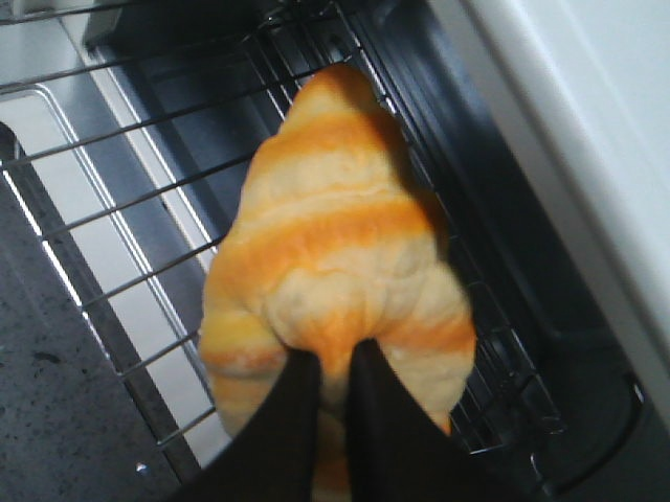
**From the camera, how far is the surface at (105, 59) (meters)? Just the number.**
0.210

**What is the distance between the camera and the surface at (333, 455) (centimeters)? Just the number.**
10.8

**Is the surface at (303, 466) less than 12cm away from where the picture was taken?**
Yes.

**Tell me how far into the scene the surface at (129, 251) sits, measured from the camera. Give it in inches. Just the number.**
7.8

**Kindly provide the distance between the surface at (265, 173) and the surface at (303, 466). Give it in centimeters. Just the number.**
7.7

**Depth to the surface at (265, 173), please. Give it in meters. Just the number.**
0.129

